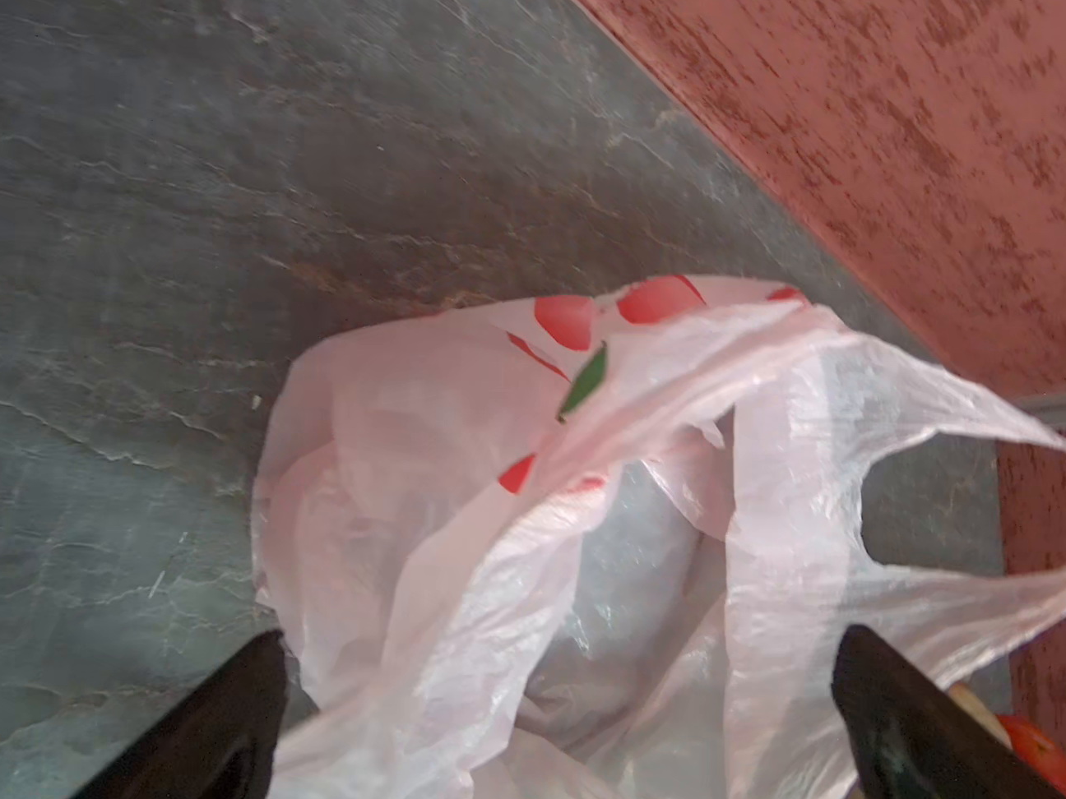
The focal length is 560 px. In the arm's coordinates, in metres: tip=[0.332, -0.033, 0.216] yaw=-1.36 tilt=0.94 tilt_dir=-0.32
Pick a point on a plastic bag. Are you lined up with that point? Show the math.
Plastic bag: pixel (564, 568)
Where the gripper would land, going straight down: (326, 592)
Offset right in the picture ~ 0.073 m
Offset up in the picture ~ 0.008 m
Picture right, in the arm's axes = (cos(yaw), sin(yaw)) = (cos(-1.36), sin(-1.36)) = (0.209, -0.978)
Picture up, in the arm's axes = (-sin(yaw), cos(yaw)) = (0.978, 0.209)
Move = offset right * picture right + offset up * picture up = 0.073 * (0.209, -0.978) + 0.008 * (0.978, 0.209) = (0.023, -0.070) m
Target = tip + move = (0.332, -0.033) + (0.023, -0.070) = (0.355, -0.103) m
Distance to move = sqrt(0.023**2 + (-0.070)**2) = 0.074 m
Lined up (within 0.02 m)? 0.074 >= 0.02, so no
